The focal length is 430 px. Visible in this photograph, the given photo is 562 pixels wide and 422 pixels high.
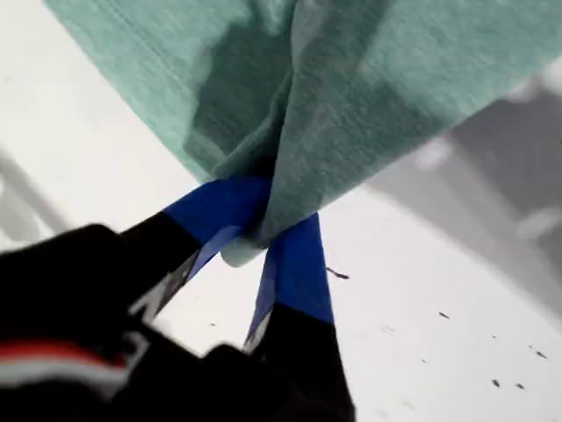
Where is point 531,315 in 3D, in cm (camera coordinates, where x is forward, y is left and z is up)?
(14.5, -8.5, -3.5)

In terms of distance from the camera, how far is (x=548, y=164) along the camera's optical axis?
11.5cm

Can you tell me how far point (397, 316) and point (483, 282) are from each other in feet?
0.144

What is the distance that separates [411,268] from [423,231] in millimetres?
19

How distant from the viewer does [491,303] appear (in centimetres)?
15.2

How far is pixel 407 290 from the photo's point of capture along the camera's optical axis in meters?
0.170

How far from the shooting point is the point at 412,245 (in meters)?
0.156

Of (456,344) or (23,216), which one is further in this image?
(23,216)

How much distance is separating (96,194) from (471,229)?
21.5 cm

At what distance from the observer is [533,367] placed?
158 mm

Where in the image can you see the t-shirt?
(369,105)

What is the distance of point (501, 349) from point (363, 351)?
0.213 ft

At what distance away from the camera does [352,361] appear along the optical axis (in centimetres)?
21.8

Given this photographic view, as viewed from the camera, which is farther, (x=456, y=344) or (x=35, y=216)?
(x=35, y=216)

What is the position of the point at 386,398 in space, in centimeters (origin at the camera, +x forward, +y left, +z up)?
(21.9, -5.5, -9.4)

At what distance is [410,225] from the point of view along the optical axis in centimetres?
15.1

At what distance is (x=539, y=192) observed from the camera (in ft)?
0.395
